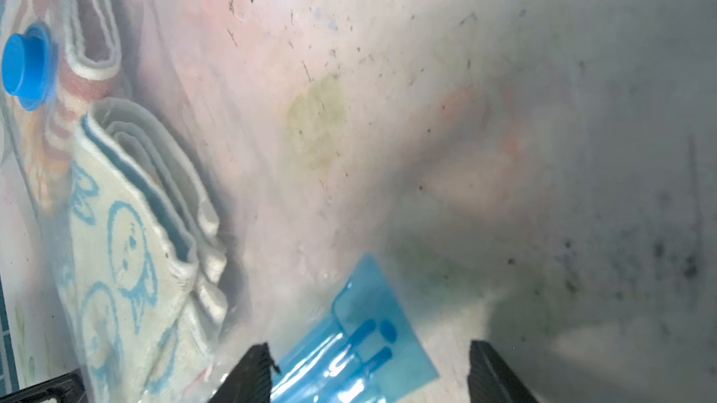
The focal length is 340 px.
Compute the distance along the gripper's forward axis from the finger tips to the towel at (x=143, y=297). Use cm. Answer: 6.0 centimeters.
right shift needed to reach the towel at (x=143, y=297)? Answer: No.
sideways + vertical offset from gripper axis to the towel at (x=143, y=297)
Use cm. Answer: Left by 10.8 centimeters, down by 4.4 centimeters.
